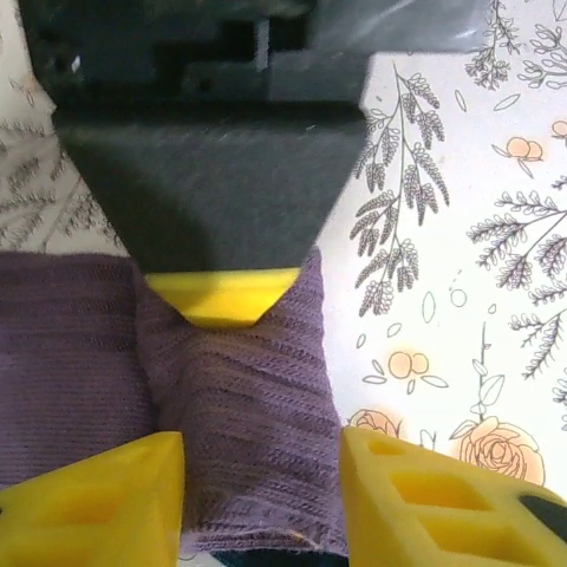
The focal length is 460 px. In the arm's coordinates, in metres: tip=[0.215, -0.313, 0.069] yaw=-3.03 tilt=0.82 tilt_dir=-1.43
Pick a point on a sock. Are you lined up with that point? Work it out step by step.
Sock: pixel (247, 395)
Going straight down, the gripper lands at: (260, 453)
Error right in the picture: about -0.003 m
Error up in the picture: about 0.013 m
Picture right, in the arm's axes = (cos(yaw), sin(yaw)) = (cos(-3.03), sin(-3.03)) = (-0.994, -0.111)
Picture up, in the arm's axes = (-sin(yaw), cos(yaw)) = (0.111, -0.994)
Move = error right * picture right + error up * picture up = -0.003 * (-0.994, -0.111) + 0.013 * (0.111, -0.994) = (0.004, -0.013) m
Target = tip + move = (0.215, -0.313) + (0.004, -0.013) = (0.219, -0.326) m
Length of the move = sqrt(0.004^2 + (-0.013)^2) = 0.014 m
Lined up (within 0.02 m)? 0.014 < 0.02, so yes
